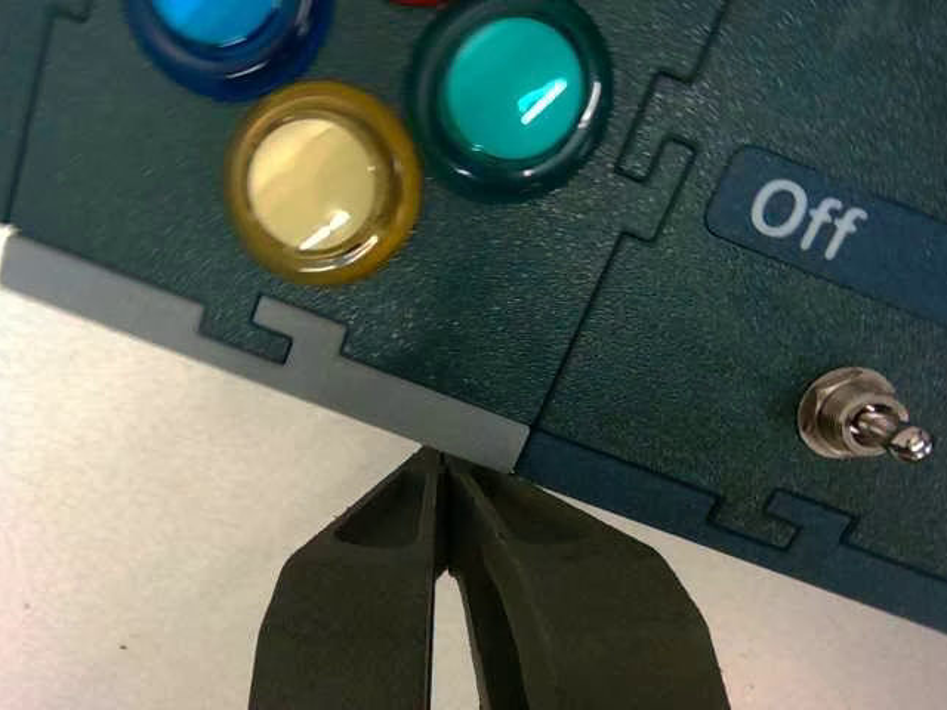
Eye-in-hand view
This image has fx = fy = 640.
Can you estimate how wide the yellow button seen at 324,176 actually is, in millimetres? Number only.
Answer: 32
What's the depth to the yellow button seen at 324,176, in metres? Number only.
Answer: 0.104
